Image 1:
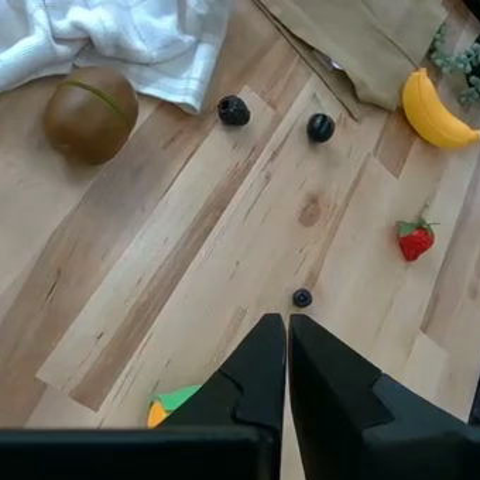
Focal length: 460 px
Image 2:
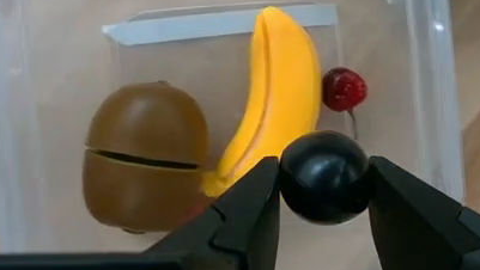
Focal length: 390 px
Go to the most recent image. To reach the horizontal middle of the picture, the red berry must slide left.
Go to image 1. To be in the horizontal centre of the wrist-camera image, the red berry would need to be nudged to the left.
